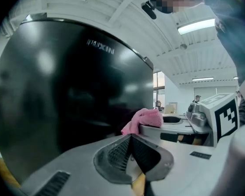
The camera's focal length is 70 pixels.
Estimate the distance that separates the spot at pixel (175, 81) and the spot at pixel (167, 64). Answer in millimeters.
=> around 1912 mm
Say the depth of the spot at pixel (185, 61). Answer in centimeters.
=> around 185.9 cm
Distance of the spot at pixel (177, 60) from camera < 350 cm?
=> yes
